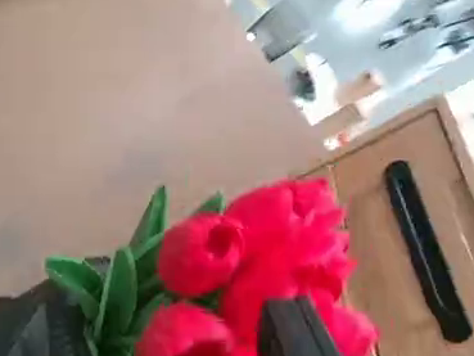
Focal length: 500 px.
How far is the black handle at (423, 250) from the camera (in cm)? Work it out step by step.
True size ≈ 20.1 cm
Edges: (391, 164), (459, 342)
Size in pixels = √((459 - 391)² + (342 - 164)²) = 191 px
Distance from the camera = focal length · true size / size in pixels = 500 · 20.1 / 191 = 52.6 cm
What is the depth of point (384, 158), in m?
0.60
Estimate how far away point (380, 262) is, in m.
0.57
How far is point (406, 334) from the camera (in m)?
0.52
